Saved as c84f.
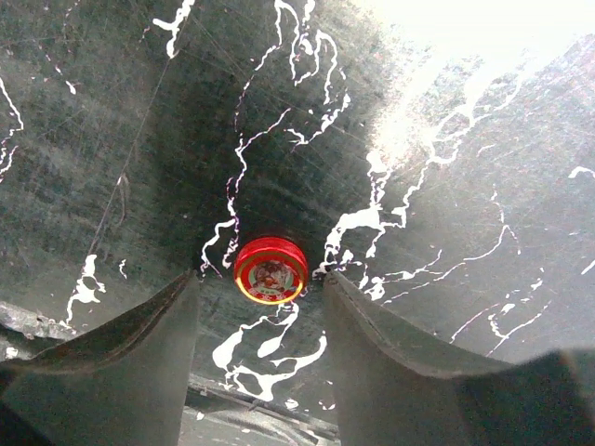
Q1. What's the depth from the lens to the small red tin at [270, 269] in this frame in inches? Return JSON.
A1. {"result_in": 5.5}

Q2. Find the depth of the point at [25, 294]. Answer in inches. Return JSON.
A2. {"result_in": 6.0}

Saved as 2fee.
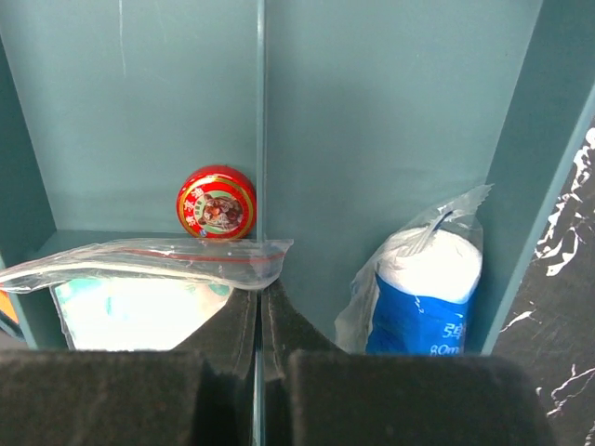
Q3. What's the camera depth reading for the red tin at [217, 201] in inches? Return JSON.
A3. {"result_in": 4.8}

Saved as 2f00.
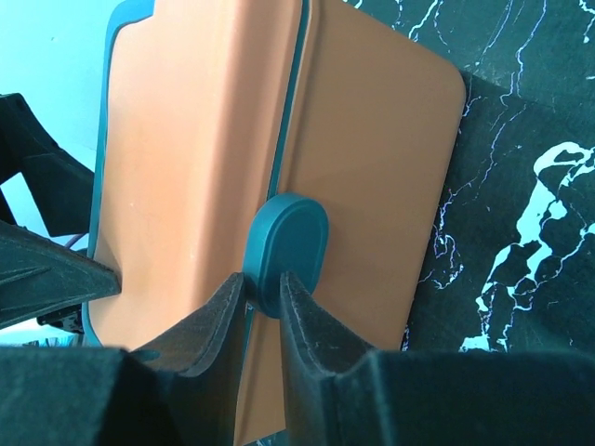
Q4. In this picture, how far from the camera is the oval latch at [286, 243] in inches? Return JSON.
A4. {"result_in": 5.4}

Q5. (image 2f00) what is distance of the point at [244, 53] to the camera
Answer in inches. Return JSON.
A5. {"result_in": 4.8}

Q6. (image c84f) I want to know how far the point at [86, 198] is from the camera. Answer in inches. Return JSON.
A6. {"result_in": 5.1}

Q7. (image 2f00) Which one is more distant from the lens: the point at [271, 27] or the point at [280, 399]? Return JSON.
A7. {"result": "point at [280, 399]"}

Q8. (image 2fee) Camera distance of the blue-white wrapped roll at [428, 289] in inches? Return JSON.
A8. {"result_in": 4.9}

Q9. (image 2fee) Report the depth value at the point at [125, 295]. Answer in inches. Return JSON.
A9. {"result_in": 4.8}

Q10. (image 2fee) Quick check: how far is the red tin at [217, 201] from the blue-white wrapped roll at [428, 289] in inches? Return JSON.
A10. {"result_in": 2.7}

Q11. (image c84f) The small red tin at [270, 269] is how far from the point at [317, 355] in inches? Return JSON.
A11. {"result_in": 2.3}

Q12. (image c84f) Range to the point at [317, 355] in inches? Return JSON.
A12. {"result_in": 6.9}

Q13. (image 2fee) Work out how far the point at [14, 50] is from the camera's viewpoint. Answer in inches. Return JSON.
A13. {"result_in": 4.3}

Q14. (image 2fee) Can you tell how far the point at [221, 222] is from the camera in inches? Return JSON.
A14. {"result_in": 4.9}

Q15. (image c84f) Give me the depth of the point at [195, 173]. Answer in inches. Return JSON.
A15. {"result_in": 5.0}

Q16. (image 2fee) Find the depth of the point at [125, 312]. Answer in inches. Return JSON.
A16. {"result_in": 4.9}

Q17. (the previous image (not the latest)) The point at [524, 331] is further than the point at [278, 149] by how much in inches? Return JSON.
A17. {"result_in": 8.1}

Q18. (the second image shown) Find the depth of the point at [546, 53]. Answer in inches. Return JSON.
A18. {"result_in": 4.4}

